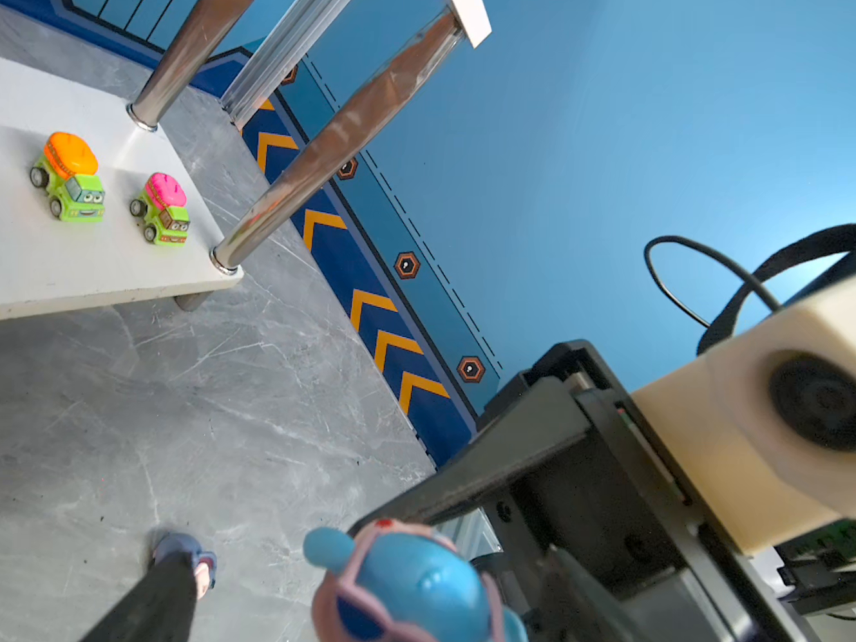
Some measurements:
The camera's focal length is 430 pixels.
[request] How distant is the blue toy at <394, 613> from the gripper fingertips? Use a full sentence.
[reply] The gap between the jaw tips and the blue toy at <394, 613> is about 1.3 cm.
